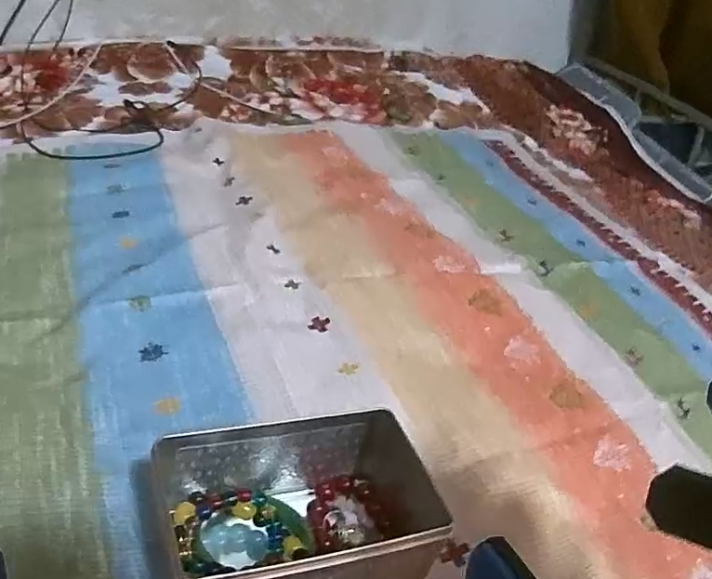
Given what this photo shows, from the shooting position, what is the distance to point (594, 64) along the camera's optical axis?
1327 mm

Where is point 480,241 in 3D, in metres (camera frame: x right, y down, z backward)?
(0.154, -0.062, -0.697)

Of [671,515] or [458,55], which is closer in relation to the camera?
[671,515]

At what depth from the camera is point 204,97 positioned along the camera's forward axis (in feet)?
2.952

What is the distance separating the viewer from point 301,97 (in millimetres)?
972

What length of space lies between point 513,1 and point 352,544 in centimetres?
132.9

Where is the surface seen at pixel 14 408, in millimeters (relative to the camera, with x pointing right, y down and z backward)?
(-236, 78, -340)

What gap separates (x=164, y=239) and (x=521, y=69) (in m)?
1.033

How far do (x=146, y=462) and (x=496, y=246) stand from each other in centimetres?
50.3

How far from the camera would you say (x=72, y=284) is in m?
0.469

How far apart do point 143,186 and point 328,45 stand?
0.657m

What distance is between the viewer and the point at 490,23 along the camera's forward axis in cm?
125.6

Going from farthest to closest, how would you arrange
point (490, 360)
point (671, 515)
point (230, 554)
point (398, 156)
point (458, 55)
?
point (458, 55)
point (398, 156)
point (490, 360)
point (230, 554)
point (671, 515)

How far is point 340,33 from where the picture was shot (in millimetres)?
1142

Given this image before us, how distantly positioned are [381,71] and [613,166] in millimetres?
518

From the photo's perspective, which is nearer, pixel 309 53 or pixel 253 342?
pixel 253 342

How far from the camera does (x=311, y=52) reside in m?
1.089

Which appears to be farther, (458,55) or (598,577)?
(458,55)

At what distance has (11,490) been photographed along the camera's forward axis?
0.932 ft

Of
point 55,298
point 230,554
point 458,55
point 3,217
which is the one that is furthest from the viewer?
point 458,55

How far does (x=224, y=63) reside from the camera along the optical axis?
971mm

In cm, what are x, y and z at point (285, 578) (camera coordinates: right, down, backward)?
(-2.8, 12.8, -23.0)

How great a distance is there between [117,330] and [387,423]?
0.239m
